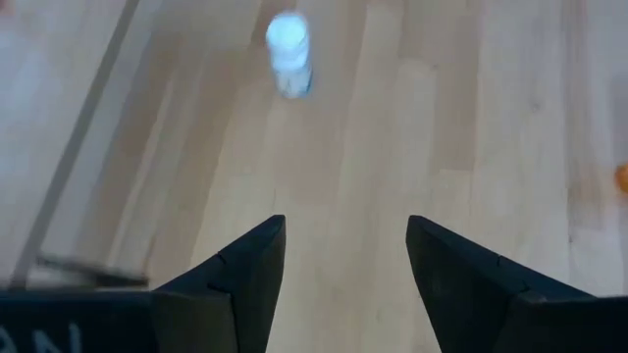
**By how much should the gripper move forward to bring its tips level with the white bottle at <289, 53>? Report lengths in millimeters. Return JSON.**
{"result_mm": 236}

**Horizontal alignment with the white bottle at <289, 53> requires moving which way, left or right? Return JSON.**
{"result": "left"}

